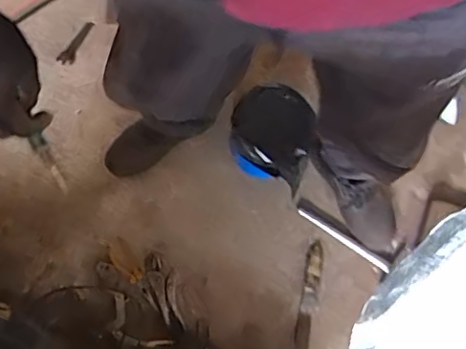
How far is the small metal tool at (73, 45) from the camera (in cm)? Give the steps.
Opposite edges: (94, 24), (61, 63)
True span parallel to the image plane: about 14.2 cm
Span in pixels = sqrt((94 - 61)^2 + (63 - 24)^2) = 51 px
Focal length: about 550 px
Depth = focal length * true span / span in pixels = 550 * 14.2 / 51 = 153.1 cm
